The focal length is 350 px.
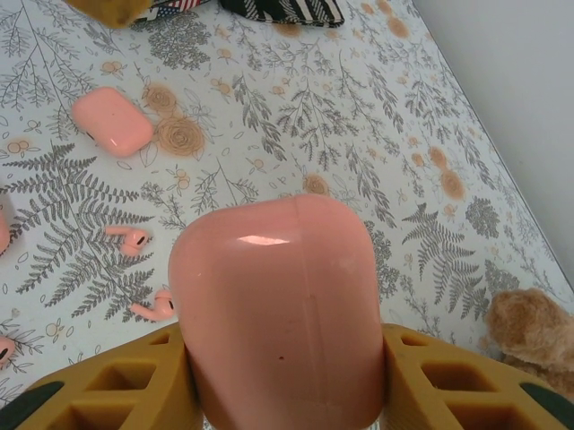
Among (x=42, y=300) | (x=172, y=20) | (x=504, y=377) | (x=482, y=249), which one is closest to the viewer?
(x=504, y=377)

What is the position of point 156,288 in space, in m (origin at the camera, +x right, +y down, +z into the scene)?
(-0.101, 0.057, 0.272)

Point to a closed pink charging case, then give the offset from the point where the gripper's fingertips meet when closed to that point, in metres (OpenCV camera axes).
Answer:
[278, 305], offset (-0.002, -0.016, -0.025)

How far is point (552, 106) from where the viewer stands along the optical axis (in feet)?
1.660

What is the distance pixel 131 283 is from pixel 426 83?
47.4cm

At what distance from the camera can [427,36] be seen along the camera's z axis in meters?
0.564

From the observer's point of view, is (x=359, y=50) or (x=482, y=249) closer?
(x=482, y=249)

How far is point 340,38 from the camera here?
0.472 meters

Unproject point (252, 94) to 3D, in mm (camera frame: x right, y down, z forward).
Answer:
(-38, -128, 377)

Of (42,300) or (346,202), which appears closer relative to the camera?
(42,300)

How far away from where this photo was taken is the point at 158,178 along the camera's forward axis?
0.995 ft

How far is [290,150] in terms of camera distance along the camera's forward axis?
0.371m

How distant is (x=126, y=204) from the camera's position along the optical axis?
285mm

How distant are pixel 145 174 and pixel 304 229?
26.6cm

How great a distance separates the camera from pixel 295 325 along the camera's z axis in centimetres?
7.0

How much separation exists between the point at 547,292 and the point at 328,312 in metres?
0.516

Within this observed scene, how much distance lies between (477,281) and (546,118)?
29.0cm

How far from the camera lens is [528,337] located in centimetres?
27.6
